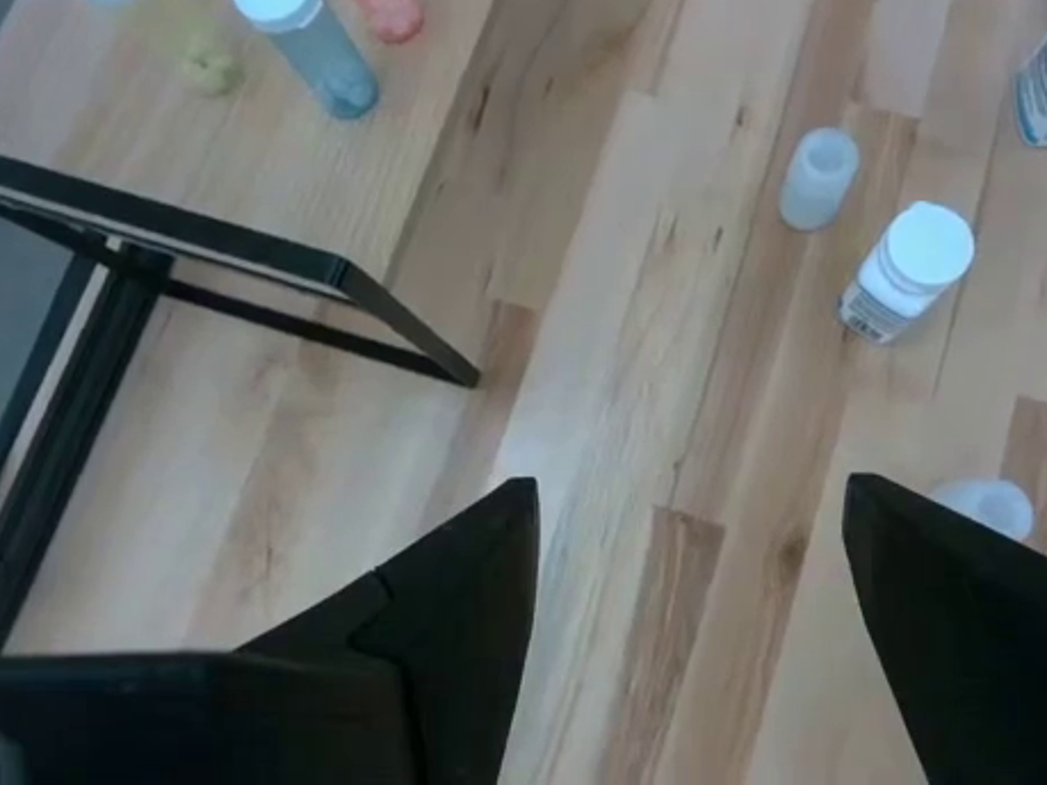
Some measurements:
### Take the orange-bodied bottle located at x=391, y=17 as the reference point: in the frame, is the small white-capped bottle located at x=826, y=156 up or down from it?
Down

### Is the small white-capped bottle located at x=826, y=156 a place that the cap located at x=288, y=1 reaches by moving closer to the camera or farther from the camera?
Farther

### Based on the image, is the small white-capped bottle located at x=826, y=156 less than 1.4 cm across? Yes or no?
No

